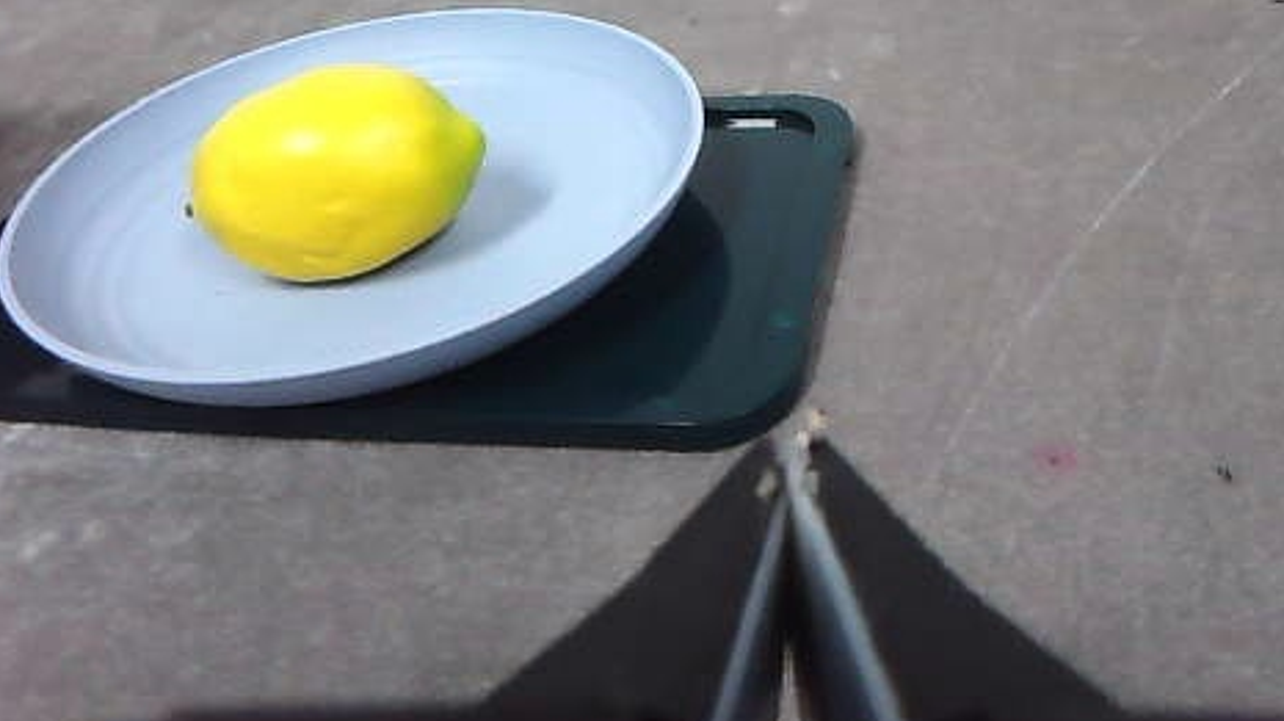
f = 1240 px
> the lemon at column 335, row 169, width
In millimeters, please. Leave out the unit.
72
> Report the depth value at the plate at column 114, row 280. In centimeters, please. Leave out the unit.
35.6
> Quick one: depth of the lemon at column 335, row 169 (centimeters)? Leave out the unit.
32.7
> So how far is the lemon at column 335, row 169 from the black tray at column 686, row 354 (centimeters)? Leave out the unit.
10.4
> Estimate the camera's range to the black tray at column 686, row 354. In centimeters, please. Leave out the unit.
32.1
